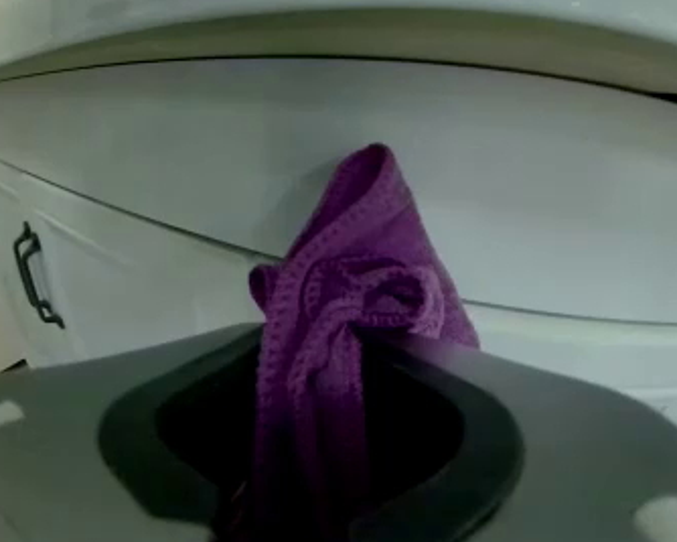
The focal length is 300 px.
- the spot at (136, 124) depth (from camera): 148 millimetres
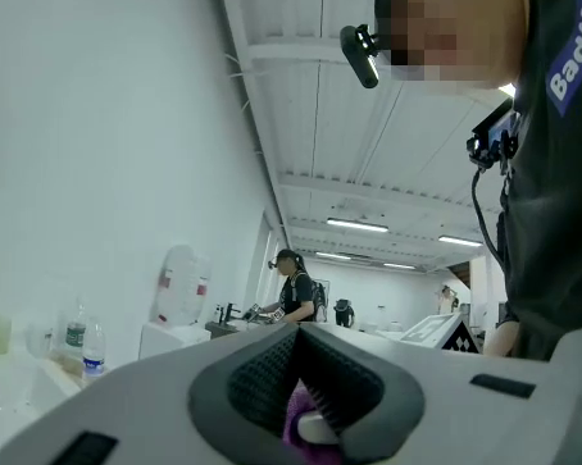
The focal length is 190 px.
- the spot at (363, 146) depth (from camera): 2116 millimetres
